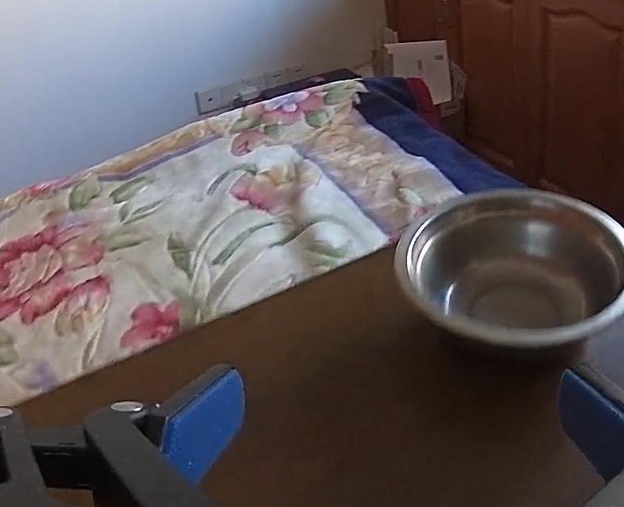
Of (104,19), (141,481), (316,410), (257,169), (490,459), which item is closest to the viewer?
(141,481)

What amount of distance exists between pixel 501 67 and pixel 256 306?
4.740 ft

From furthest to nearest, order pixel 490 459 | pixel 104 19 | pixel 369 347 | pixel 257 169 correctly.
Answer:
pixel 104 19 → pixel 257 169 → pixel 369 347 → pixel 490 459

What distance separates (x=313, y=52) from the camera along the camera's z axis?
1.996m

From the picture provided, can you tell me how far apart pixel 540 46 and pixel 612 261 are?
50.77 inches

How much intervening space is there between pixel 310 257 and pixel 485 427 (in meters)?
0.592

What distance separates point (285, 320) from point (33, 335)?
0.593 meters

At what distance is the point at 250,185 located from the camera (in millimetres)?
1029

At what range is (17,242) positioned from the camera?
99.3 cm

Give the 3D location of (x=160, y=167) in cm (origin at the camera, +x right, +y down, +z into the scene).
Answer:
(-30.0, -16.4, 113.5)

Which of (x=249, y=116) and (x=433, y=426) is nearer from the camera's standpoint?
(x=433, y=426)

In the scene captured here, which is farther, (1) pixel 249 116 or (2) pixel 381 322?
(1) pixel 249 116

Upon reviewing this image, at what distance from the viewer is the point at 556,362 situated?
278mm

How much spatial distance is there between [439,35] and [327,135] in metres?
0.867

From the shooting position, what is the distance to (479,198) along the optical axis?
324mm

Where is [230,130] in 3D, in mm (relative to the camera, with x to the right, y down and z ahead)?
(-172, -251, 1203)

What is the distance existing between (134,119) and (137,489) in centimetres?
193.6

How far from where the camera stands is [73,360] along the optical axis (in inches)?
28.76

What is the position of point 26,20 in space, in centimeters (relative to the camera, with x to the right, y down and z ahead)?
(-90.0, -69.1, 157.2)

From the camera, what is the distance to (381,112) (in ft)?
3.847

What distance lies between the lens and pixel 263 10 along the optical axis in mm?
1857

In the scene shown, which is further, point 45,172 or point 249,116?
point 45,172

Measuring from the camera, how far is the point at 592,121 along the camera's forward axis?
1308mm
